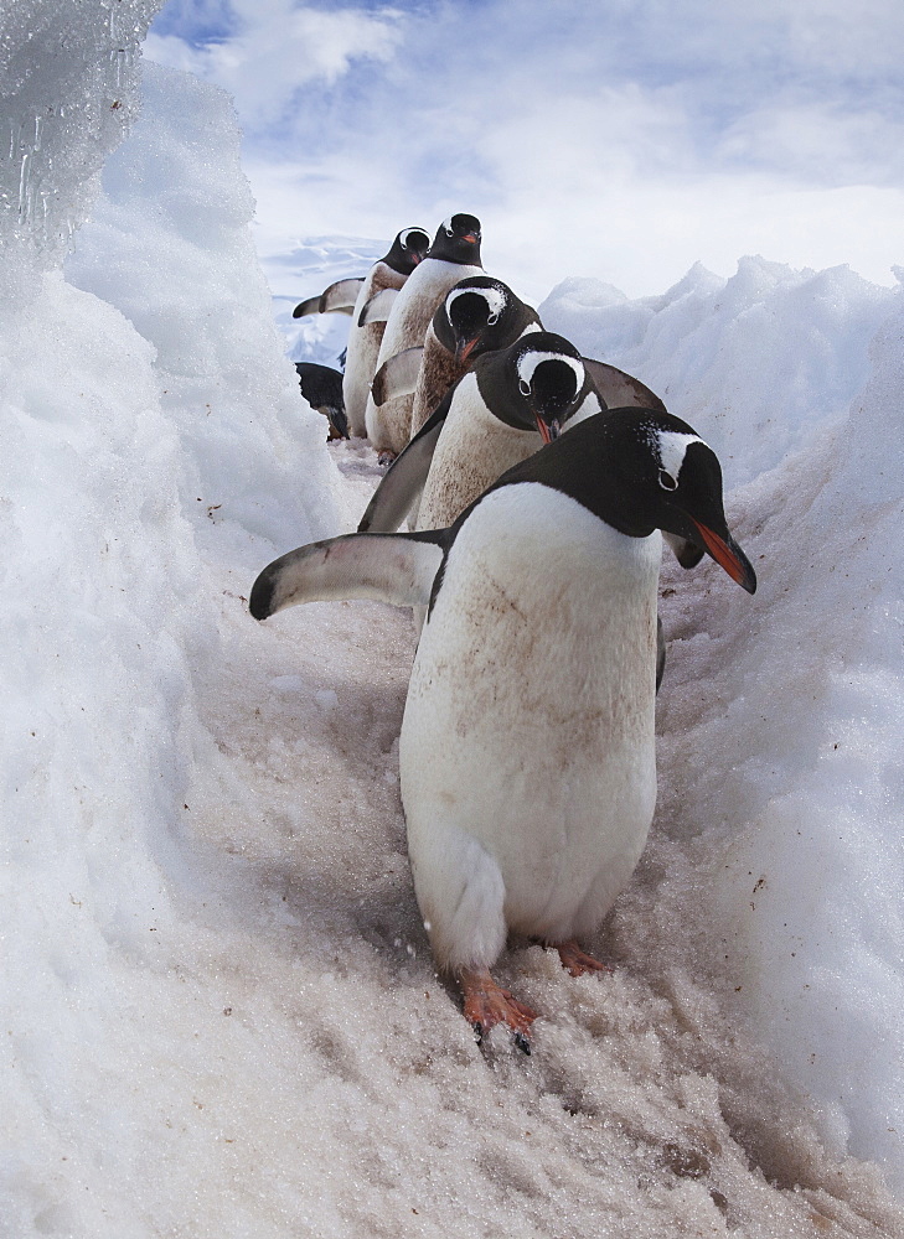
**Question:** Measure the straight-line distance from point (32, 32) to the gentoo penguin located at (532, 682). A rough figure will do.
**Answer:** 0.8m.

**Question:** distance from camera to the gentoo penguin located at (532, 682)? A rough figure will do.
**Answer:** 1.5m.

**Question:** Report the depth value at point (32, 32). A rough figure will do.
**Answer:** 1.3m.

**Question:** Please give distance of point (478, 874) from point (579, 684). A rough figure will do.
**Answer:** 0.2m.

